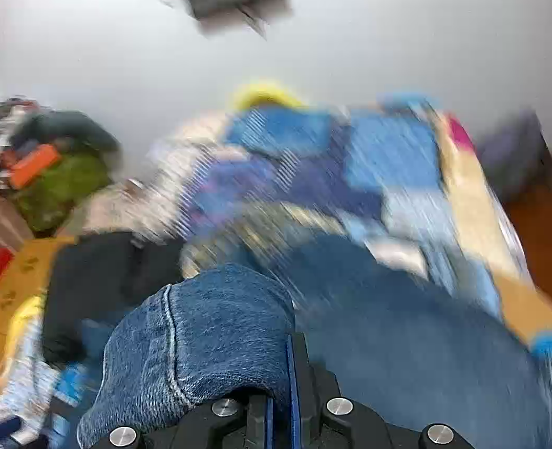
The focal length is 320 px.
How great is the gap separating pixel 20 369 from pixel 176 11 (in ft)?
4.779

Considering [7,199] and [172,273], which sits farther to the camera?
[7,199]

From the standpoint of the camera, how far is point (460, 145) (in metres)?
0.661

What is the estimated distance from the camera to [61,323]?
40.6cm

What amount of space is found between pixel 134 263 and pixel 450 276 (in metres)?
0.480

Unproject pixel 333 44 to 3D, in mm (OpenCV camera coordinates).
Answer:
(245, -785, 1236)

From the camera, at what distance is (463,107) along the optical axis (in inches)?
50.77

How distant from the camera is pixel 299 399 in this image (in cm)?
8.0

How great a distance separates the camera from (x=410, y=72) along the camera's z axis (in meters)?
1.250

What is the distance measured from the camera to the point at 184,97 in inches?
57.46

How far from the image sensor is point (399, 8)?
1.075 m

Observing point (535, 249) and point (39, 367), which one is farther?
point (535, 249)

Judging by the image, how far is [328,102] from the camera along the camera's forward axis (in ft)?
4.613

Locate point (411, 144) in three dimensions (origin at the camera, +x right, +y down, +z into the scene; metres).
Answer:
(0.298, -0.185, 0.662)

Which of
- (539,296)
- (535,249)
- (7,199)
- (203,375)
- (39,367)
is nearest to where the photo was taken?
(203,375)

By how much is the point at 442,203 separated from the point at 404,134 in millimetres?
208

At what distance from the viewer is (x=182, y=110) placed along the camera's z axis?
59.09 inches

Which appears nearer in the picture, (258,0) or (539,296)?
(539,296)

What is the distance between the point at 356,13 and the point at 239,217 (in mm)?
1178

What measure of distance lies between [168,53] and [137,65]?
18.0cm

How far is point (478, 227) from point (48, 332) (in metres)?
0.757

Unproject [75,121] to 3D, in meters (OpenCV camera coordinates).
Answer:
(-1.007, -0.555, 1.361)

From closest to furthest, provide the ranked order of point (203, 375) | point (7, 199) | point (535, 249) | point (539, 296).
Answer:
point (203, 375) → point (539, 296) → point (535, 249) → point (7, 199)
